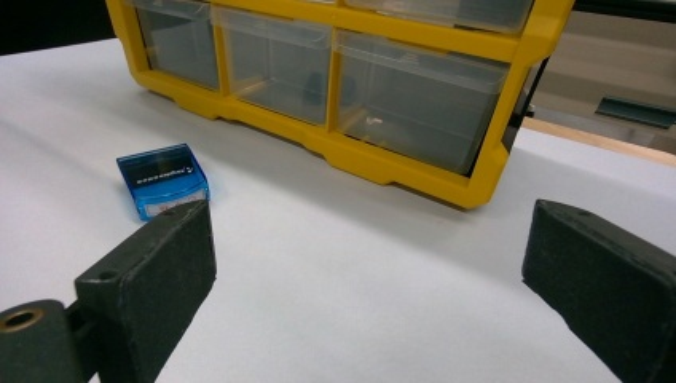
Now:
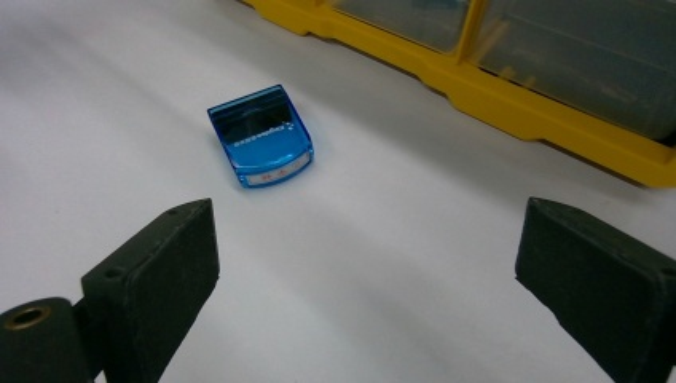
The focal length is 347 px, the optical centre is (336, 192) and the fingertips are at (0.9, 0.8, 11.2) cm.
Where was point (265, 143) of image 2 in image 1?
[166, 182]
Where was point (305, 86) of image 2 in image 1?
[210, 152]
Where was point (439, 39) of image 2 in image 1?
[316, 117]
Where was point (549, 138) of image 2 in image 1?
[398, 180]
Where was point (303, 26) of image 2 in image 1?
[213, 111]
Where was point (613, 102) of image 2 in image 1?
[436, 154]
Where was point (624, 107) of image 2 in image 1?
[442, 157]
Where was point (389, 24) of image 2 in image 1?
[280, 108]
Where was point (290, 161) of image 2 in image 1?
[187, 195]
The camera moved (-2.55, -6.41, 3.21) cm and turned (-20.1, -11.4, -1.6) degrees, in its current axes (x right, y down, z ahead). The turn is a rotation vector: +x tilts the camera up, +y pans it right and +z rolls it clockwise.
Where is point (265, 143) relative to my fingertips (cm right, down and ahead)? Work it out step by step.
Match in image 1: (166, 182)
Lens distortion: small
With the camera's turn undone = (166, 182) rotated by (20.1, 11.4, 1.6) degrees = (238, 55)
Shift in y = 55 − 143 = -88 px
Pixels from centre = 55 − 192 = -137 px
Depth = (focal length × move down − pixels from centre × move ahead) ÷ shift = (347 × (-6.41) − (-137) × 3.21) ÷ (-88) = (-2224.27 − (-439.77)) ÷ (-88) = -1784.5 ÷ (-88) = 20.3 cm
Right of the camera = (x − centre x) × depth ÷ focal length = (265 − 336) × 20.3 ÷ 347 = -4.2 cm
Down from the camera = (y − centre y) × depth ÷ focal length = (143 − 192) × 20.3 ÷ 347 = -2.9 cm
Offset = (right, down, depth) − fingertips = (-4.2, -2.9, 20.3) − (0.9, 0.8, 11.2) = (-5.1, -3.7, 9.1) cm
If I closed now, would that point be between the fingertips? no
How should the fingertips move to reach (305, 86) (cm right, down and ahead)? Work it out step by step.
Match in image 1: (210, 152)
Lens distortion: small
With the camera's turn undone = (210, 152) rotated by (20.1, 11.4, 1.6) degrees = (278, 20)
Shift in y = 20 − 86 = -66 px
Pixels from centre = 20 − 192 = -172 px
Depth = (focal length × move down − pixels from centre × move ahead) ÷ shift = (347 × (-6.41) − (-172) × 3.21) ÷ (-66) = (-2224.27 − (-552.12)) ÷ (-66) = -1672.15 ÷ (-66) = 25.3 cm
Right of the camera = (x − centre x) × depth ÷ focal length = (305 − 336) × 25.3 ÷ 347 = -2.3 cm
Down from the camera = (y − centre y) × depth ÷ focal length = (86 − 192) × 25.3 ÷ 347 = -7.7 cm
Offset = (right, down, depth) − fingertips = (-2.3, -7.7, 25.3) − (0.9, 0.8, 11.2) = (-3.2, -8.5, 14.1) cm
If I closed now, would that point be between the fingertips? no
